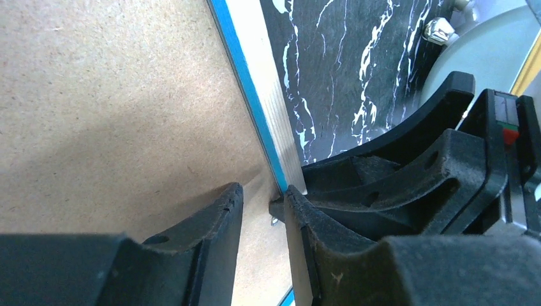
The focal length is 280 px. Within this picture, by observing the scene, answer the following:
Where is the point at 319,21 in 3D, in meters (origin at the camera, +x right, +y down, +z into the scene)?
(0.033, -0.081, 0.165)

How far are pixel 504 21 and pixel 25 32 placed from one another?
1.138 ft

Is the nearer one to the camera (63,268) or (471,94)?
(63,268)

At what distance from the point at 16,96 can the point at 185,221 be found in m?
0.057

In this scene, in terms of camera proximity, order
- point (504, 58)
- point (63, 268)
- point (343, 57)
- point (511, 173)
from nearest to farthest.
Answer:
point (63, 268) < point (511, 173) < point (343, 57) < point (504, 58)

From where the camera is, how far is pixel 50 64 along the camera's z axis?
7.2cm

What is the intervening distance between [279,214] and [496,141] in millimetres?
120

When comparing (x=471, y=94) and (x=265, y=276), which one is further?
(x=265, y=276)

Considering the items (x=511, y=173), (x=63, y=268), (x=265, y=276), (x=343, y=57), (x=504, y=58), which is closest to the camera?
(x=63, y=268)

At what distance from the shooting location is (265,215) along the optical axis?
0.608ft

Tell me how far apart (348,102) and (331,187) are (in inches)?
3.63

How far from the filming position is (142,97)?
0.306ft

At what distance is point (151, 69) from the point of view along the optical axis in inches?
3.62

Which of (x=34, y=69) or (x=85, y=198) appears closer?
(x=34, y=69)

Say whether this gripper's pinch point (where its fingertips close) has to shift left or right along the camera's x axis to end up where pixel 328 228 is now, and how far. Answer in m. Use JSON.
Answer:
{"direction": "right", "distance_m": 0.022}

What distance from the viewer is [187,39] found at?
9.7 cm

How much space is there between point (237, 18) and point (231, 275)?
0.338ft

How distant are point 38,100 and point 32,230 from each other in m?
0.041

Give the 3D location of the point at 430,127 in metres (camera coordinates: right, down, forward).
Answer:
(0.079, -0.014, 0.131)

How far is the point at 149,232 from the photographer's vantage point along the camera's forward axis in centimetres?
11.7

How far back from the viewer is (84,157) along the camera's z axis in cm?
8.7

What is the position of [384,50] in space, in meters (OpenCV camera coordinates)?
(0.109, -0.097, 0.252)

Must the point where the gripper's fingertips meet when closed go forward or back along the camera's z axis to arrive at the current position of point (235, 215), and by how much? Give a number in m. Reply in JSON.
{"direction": "back", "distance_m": 0.028}

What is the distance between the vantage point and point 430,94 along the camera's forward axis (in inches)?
12.82

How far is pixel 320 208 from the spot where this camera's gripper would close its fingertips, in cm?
3.4

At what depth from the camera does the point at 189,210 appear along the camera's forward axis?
0.130 meters

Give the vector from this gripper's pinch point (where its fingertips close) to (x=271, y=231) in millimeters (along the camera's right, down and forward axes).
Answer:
(7, 37, 51)
